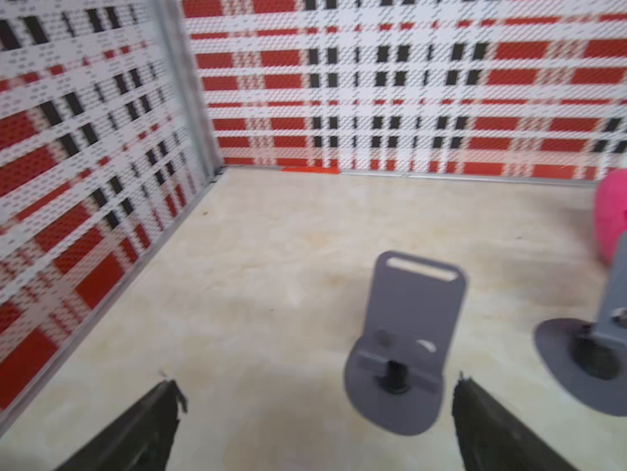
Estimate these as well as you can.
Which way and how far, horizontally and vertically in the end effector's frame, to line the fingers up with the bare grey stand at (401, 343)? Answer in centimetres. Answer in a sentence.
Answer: It's 6.0 centimeters to the right and 6.3 centimeters down in the gripper's frame.
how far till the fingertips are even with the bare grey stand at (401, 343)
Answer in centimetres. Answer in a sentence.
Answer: It's 8.3 centimeters.
